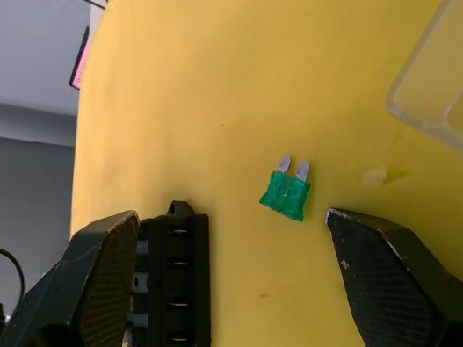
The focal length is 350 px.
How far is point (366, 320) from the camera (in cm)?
8.0
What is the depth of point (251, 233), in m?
0.125
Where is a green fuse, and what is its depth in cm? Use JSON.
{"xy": [285, 194], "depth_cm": 10.8}
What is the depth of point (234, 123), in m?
0.142
